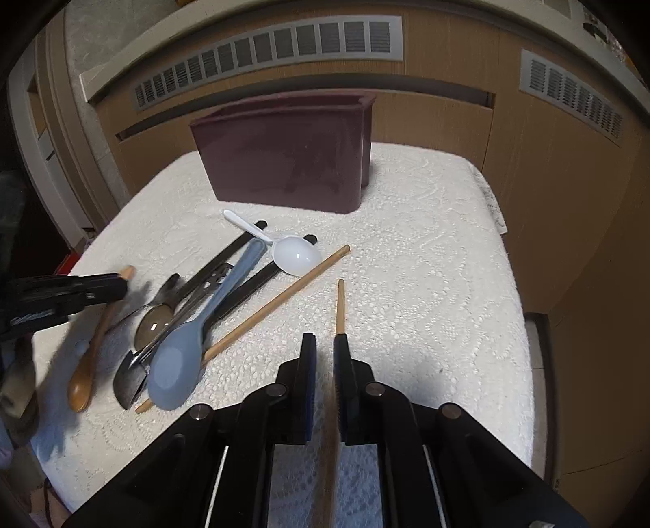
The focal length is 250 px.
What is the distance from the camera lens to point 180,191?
1.027 ft

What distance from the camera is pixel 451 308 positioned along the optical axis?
0.518 ft

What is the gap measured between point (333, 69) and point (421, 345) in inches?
15.41

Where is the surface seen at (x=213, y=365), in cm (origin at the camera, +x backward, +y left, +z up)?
(-14.5, 7.2, -5.9)

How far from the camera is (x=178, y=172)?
0.370 m

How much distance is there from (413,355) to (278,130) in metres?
0.200

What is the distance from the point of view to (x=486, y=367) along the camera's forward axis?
0.415 ft

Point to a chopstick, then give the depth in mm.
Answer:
[338,325], 156 mm

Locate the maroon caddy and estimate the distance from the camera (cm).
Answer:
[284,163], 20.9 cm

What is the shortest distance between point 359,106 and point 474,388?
0.695 feet

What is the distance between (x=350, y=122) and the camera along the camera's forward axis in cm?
16.6

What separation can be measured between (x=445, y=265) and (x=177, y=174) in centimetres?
43.4

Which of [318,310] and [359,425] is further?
[318,310]

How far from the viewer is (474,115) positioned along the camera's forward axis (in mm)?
280

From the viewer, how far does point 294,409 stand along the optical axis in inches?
2.89

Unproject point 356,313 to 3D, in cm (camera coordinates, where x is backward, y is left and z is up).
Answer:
(-16.3, -2.2, -2.5)

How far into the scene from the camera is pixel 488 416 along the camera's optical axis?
10.6cm

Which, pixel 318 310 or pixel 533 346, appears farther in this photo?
pixel 533 346

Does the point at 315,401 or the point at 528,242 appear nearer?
the point at 315,401
